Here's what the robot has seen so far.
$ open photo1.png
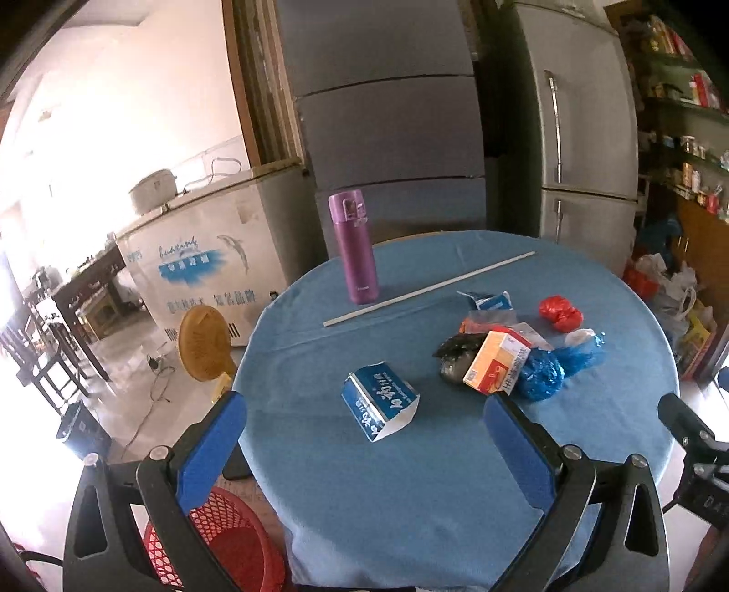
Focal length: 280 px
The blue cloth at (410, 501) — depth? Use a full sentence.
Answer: The blue cloth at (410, 501) has a depth from the camera of 0.246 meters.
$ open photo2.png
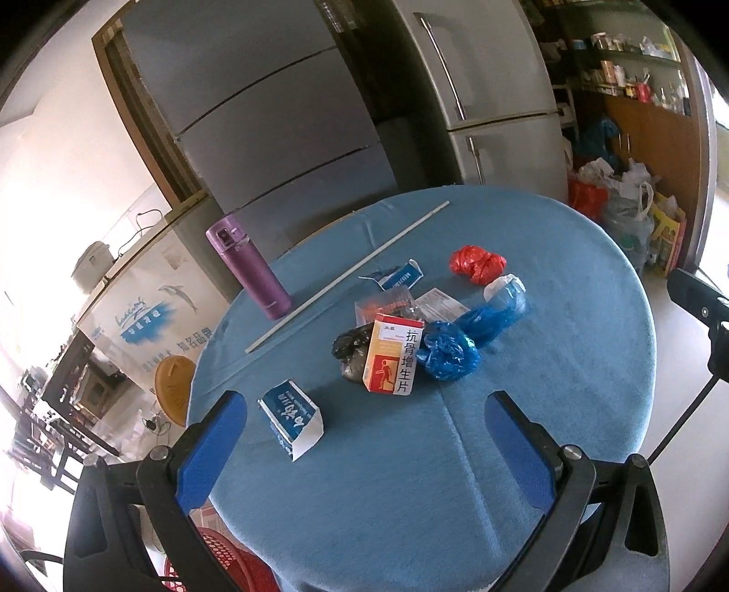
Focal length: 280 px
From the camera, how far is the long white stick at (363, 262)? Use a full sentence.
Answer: The distance between the camera and the long white stick at (363, 262) comes out to 0.584 meters.
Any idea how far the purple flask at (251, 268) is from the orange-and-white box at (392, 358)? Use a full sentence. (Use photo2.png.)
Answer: Between the purple flask at (251, 268) and the orange-and-white box at (392, 358), the distance is 0.328 meters.
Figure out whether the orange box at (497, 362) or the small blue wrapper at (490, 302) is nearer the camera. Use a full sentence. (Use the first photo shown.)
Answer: Of the small blue wrapper at (490, 302) and the orange box at (497, 362), the lower depth value goes to the orange box.
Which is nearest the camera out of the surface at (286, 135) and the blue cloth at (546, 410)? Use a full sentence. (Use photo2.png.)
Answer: From the camera's viewpoint, the closer of the surface at (286, 135) and the blue cloth at (546, 410) is the blue cloth at (546, 410).
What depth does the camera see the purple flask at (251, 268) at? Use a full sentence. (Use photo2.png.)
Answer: In camera coordinates, the purple flask at (251, 268) has a depth of 0.487 meters.
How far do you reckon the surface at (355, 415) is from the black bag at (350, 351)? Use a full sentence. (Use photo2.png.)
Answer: The distance separating the surface at (355, 415) and the black bag at (350, 351) is roughly 0.083 meters.
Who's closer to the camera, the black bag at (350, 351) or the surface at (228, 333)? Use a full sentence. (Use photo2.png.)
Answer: Measured from the camera, the closer of the black bag at (350, 351) and the surface at (228, 333) is the black bag at (350, 351).
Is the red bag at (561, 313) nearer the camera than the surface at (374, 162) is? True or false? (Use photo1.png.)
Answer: true
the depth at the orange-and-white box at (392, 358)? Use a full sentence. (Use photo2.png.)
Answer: The distance between the camera and the orange-and-white box at (392, 358) comes out to 0.307 meters.
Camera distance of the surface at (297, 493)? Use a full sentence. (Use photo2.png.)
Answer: The camera is separated from the surface at (297, 493) by 0.276 meters.
